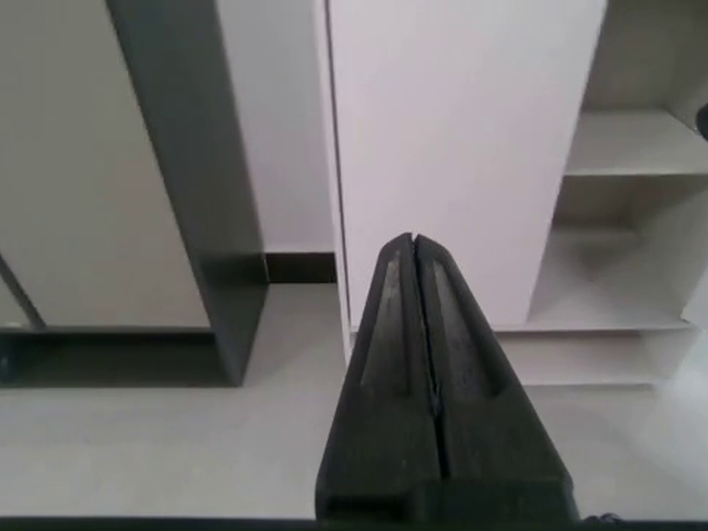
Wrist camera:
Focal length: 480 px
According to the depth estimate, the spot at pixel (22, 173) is 44 centimeters from the camera.
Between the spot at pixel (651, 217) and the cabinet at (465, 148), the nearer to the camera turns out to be the cabinet at (465, 148).
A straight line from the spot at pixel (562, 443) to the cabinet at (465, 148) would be 36 centimeters long.
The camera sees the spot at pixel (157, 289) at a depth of 51 centimeters.
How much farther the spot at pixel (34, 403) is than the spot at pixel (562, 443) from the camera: 8 centimeters.
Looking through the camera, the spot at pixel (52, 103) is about 40 centimeters away.
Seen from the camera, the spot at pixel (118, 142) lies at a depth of 42 centimeters.
